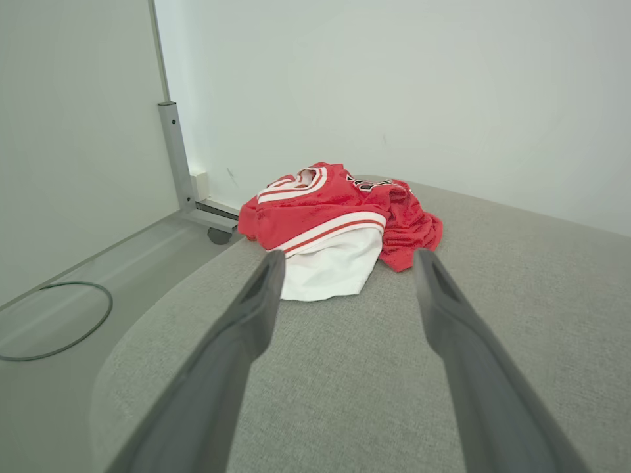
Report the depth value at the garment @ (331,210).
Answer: About 33.7 centimeters.
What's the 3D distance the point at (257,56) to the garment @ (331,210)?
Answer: About 62.2 centimeters.
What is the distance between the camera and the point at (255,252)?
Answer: About 36.1 centimeters.
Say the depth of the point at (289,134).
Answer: About 82.8 centimeters.
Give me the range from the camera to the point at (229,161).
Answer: About 96.8 centimeters.
